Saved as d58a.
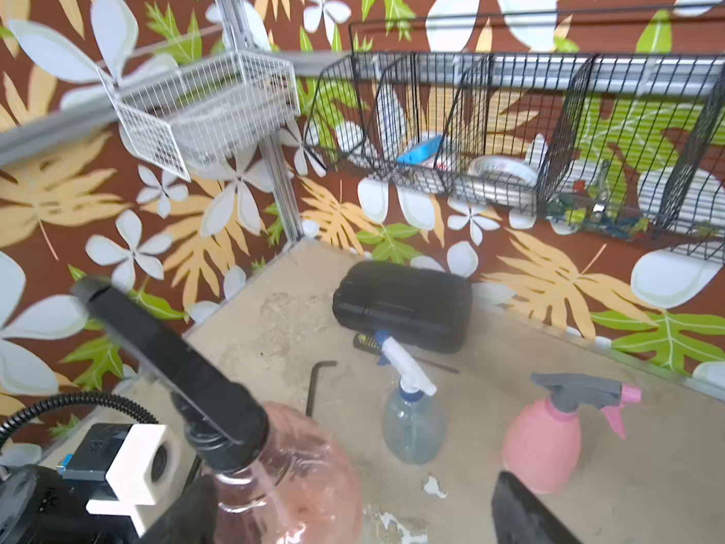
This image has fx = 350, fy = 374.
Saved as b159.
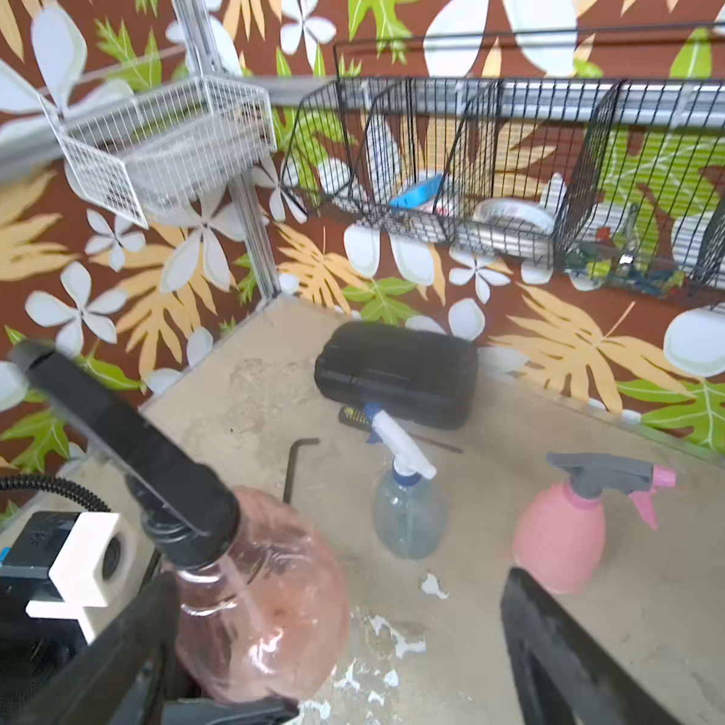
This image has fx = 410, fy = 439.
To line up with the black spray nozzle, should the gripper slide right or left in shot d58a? Left
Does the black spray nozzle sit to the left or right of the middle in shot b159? Left
